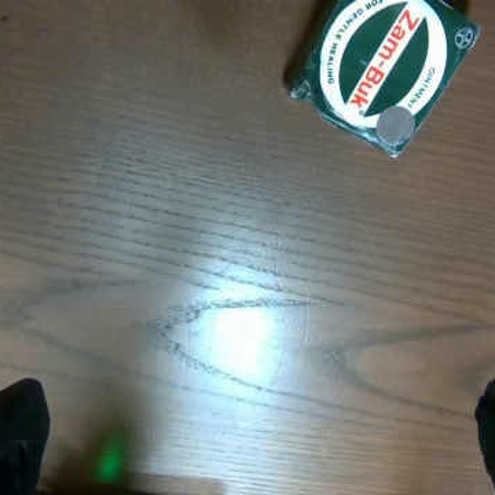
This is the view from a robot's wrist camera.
Euclidean distance, fingertips → the green Zam-Buk tin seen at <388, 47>?
A. 34 millimeters
B. 74 millimeters
C. 345 millimeters
D. 160 millimeters
D

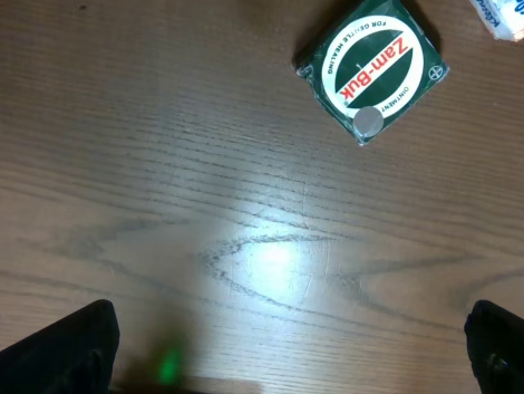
Euclidean distance, fingertips → the green Zam-Buk tin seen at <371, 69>?
A. 15 millimeters
B. 69 millimeters
C. 151 millimeters
D. 32 millimeters
C

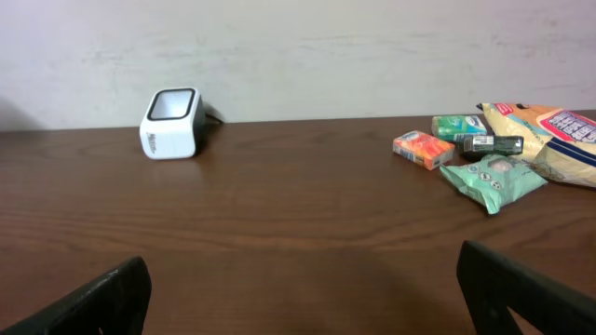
Euclidean distance, fingertips → the green packet seen at <495, 180>?
A. 349 millimeters
B. 89 millimeters
C. 691 millimeters
D. 176 millimeters
A

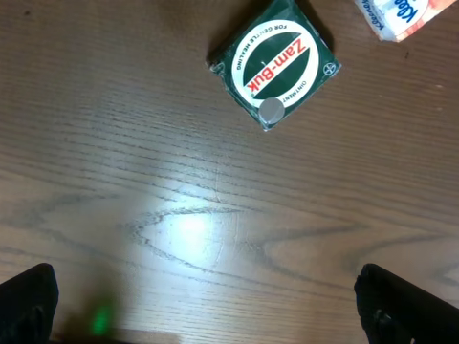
Euclidean distance, fingertips → the green Zam-Buk tin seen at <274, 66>?
A. 151 millimeters
B. 80 millimeters
A

